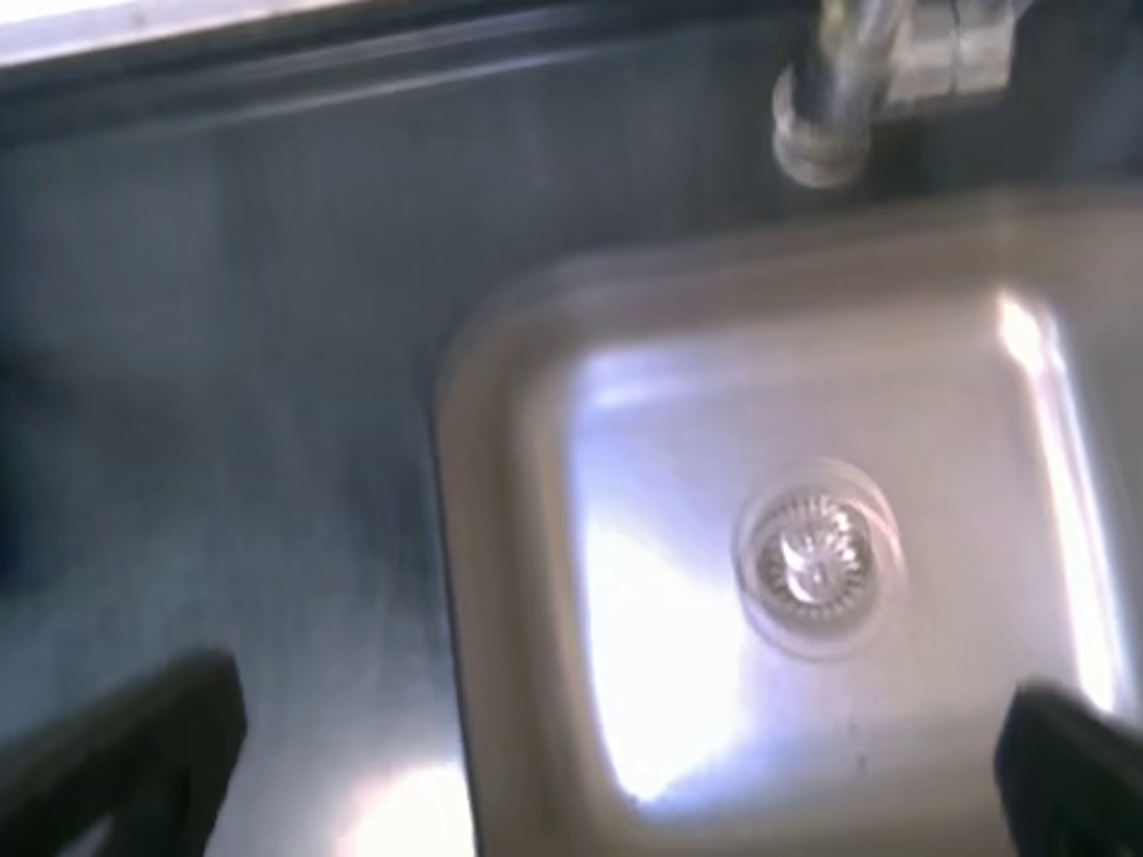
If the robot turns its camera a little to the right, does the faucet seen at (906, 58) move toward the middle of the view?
Yes

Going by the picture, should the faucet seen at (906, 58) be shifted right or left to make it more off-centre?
Right

